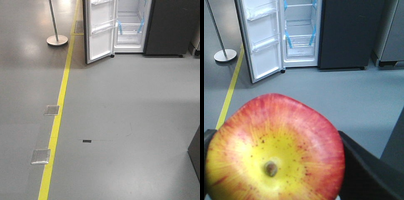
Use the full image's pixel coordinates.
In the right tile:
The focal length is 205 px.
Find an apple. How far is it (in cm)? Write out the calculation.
Position in the image: (275, 141)
Opposite edges: (208, 146), (343, 146)
Apparent size = 343 - 208 = 135 px
True size ≈ 6.2 cm
Distance = focal length · true size / apparent size = 205 · 6.2 / 135 = 9.4 cm
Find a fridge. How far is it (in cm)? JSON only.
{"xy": [299, 33], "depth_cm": 221.3}
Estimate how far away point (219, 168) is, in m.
0.087
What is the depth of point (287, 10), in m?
2.239
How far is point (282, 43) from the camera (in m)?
1.947
